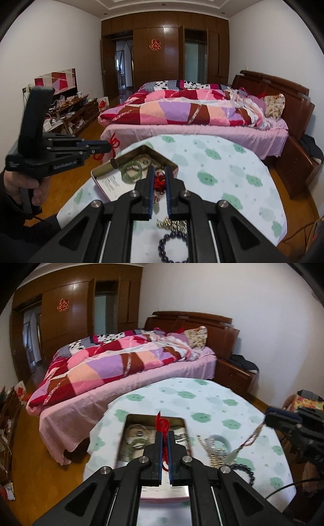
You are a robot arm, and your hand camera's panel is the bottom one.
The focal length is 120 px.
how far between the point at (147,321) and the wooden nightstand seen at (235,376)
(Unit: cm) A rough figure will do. 228 centimetres
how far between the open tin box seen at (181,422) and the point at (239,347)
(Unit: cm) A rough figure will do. 175 centimetres
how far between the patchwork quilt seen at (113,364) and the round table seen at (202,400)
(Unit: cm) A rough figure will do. 66 centimetres
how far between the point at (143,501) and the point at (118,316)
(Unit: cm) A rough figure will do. 344 centimetres
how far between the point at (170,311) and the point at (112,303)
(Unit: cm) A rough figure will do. 177 centimetres
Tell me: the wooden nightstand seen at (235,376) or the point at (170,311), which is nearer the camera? The wooden nightstand seen at (235,376)
